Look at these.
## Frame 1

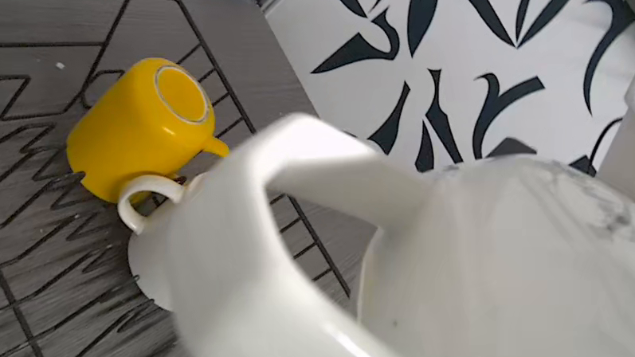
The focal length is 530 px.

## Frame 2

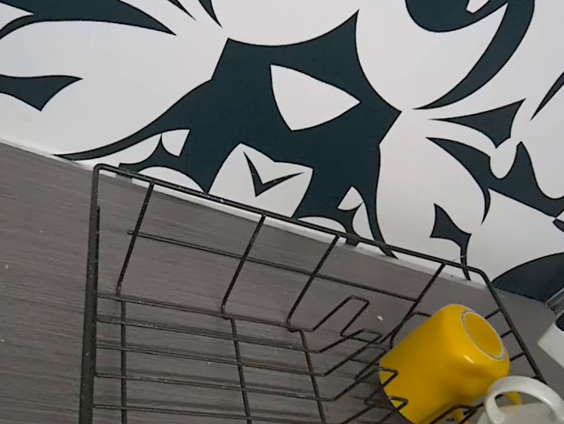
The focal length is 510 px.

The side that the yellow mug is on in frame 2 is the right.
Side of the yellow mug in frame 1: left.
